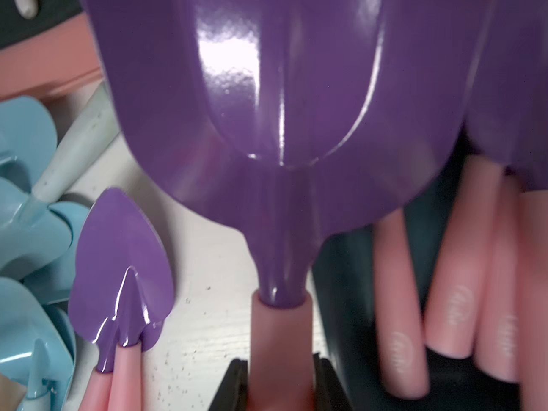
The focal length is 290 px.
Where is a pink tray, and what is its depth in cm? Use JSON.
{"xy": [51, 63], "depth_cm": 22.3}
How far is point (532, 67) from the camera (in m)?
0.127
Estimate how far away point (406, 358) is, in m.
0.150
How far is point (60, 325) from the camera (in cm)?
22.8
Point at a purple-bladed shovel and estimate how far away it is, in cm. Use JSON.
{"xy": [121, 294], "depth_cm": 21.2}
